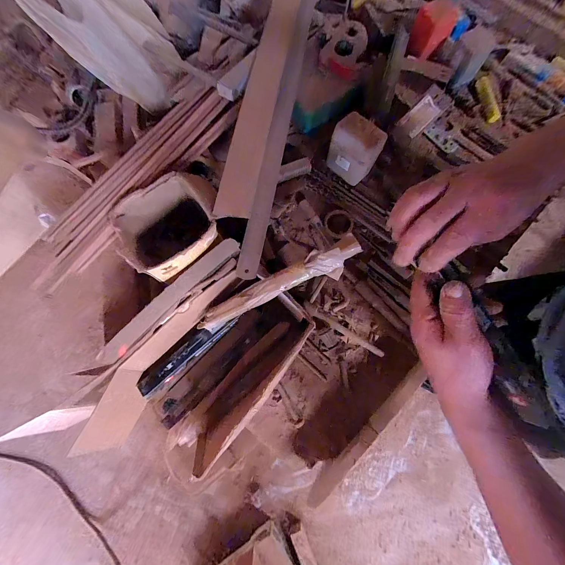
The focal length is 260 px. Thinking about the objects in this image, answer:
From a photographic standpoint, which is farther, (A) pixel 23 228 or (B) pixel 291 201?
(A) pixel 23 228

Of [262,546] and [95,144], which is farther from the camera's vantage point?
[262,546]

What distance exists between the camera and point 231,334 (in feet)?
1.45

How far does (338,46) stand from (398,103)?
160mm

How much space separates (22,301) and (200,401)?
4.158 feet

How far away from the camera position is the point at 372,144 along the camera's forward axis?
17.46 inches

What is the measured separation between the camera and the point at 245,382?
16.80 inches

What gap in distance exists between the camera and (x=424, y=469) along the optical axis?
1067 mm

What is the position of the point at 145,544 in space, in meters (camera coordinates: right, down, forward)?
(-0.542, 1.038, 1.042)

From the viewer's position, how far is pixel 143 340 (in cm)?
37.7

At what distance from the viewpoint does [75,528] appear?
108.1 cm

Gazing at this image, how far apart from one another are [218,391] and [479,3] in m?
0.92

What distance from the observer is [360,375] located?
0.45 meters

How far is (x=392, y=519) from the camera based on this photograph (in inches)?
40.98

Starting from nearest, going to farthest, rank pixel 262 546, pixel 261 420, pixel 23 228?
pixel 261 420 < pixel 262 546 < pixel 23 228

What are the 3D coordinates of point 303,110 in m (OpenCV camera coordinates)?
(0.041, -0.337, 0.515)

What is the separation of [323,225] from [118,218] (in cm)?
33.6

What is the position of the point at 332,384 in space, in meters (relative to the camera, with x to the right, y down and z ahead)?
(0.086, 0.174, 0.448)

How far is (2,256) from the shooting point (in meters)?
1.23

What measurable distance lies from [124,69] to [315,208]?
1.306 ft

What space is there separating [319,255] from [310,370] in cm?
22.3

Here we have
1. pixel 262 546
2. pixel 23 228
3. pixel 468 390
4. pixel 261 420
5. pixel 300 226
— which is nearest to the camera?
pixel 468 390

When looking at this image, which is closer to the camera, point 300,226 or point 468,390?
point 468,390
